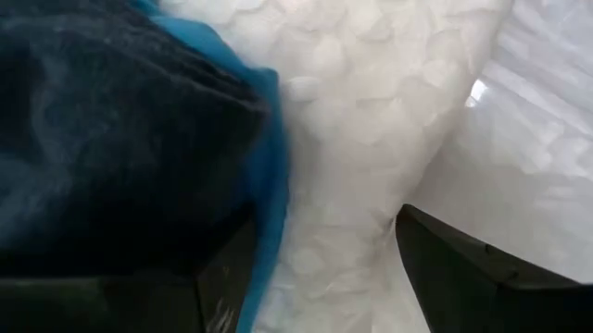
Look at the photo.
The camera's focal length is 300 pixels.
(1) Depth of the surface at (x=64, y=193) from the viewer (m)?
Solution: 0.076 metres or so.
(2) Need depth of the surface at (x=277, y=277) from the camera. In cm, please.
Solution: Roughly 12.9 centimetres from the viewpoint.
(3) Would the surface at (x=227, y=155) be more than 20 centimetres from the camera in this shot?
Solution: Nope
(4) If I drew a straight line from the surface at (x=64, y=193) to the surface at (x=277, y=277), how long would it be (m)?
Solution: Close to 0.084 metres.
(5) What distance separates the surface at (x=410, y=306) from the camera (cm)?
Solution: The surface at (x=410, y=306) sits about 13.6 centimetres away.
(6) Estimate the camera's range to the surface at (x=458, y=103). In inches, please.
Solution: Somewhere near 4.9 inches.
